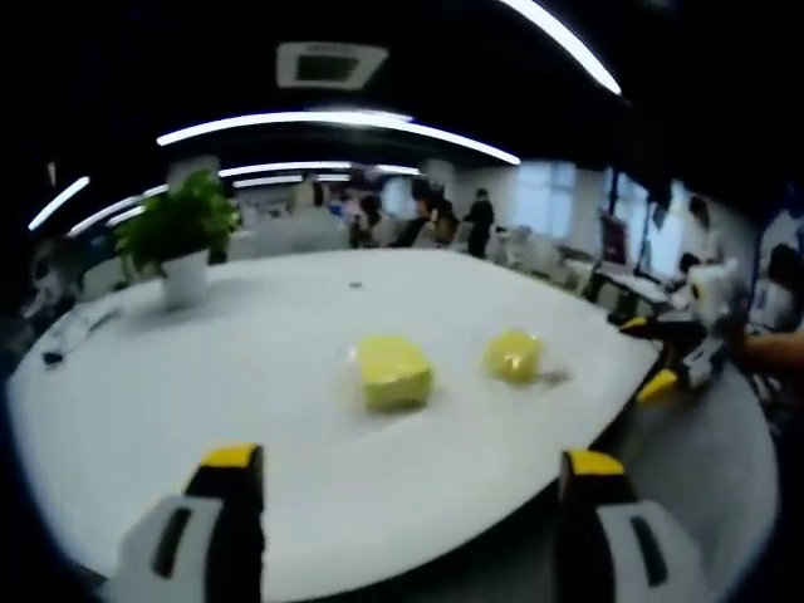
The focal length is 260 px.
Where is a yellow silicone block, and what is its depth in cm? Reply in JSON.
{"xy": [395, 369], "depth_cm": 26.2}
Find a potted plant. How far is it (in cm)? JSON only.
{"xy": [199, 226], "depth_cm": 41.6}
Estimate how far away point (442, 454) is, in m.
0.216
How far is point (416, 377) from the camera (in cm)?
25.9
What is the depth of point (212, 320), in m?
0.408
